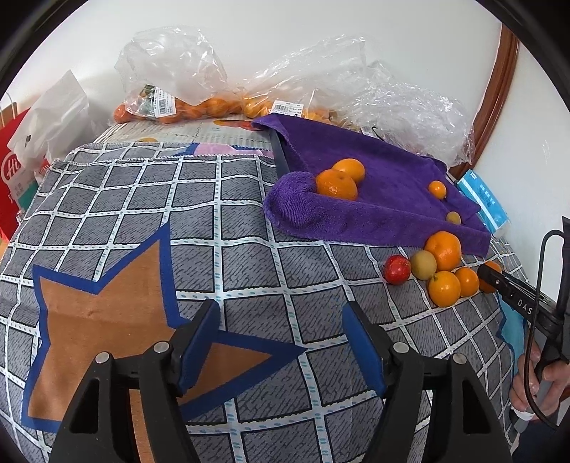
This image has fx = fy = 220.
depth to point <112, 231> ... 13.0 centimeters
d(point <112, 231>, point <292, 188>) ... 14.0 centimeters
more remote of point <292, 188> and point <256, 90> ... point <256, 90>
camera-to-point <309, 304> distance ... 13.2 centimeters
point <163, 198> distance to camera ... 16.4 centimeters
